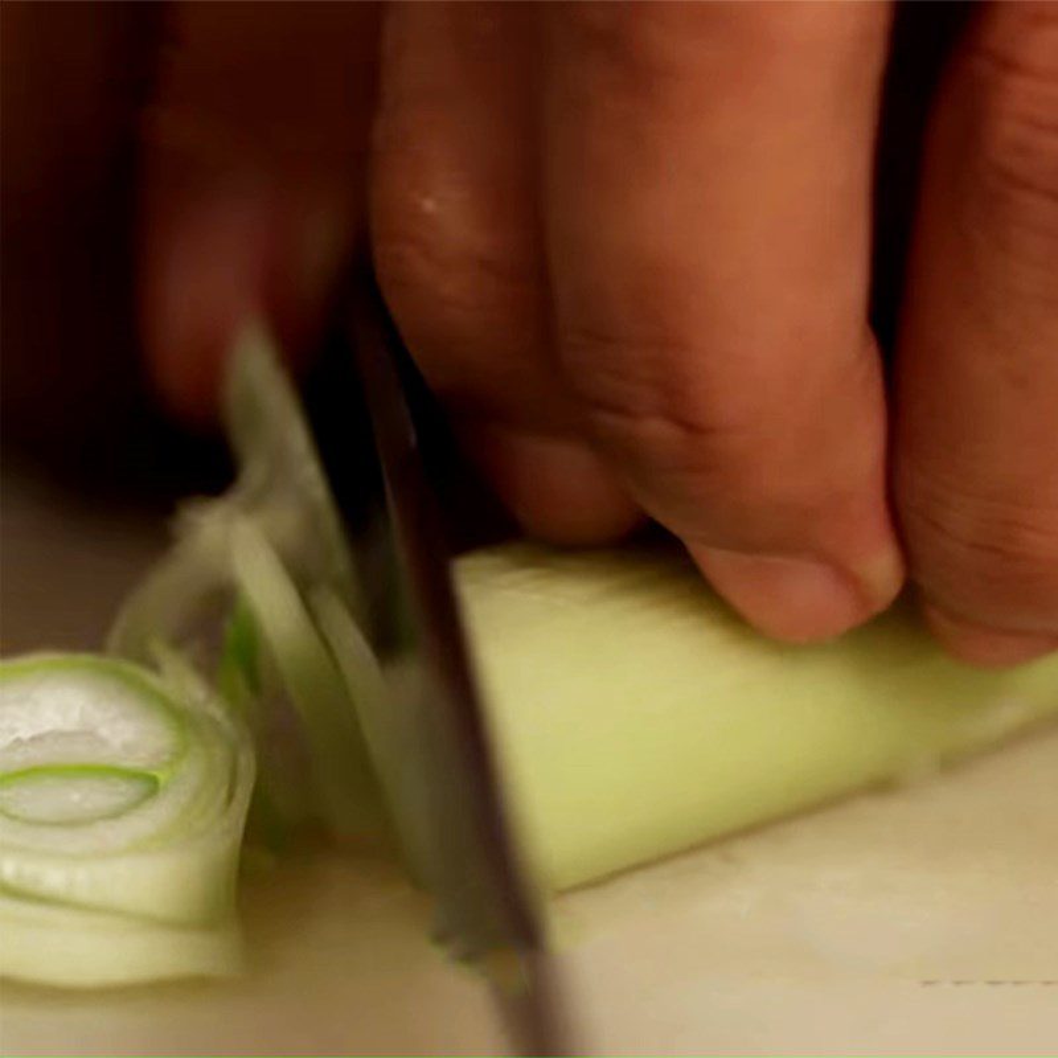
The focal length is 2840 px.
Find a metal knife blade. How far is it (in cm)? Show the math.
Location: (452, 720)
Edge pixels: (363, 275), (527, 1053)
Span in pixels = √((527 − 363)² + (1053 − 275)²) = 795 px
Actual span ≈ 4.4 cm
Distance = focal length × actual span / span in pixels = 2840 × 4.4 / 795 = 15.7 cm
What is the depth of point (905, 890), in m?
0.18
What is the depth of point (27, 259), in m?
0.23
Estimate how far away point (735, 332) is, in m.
0.16
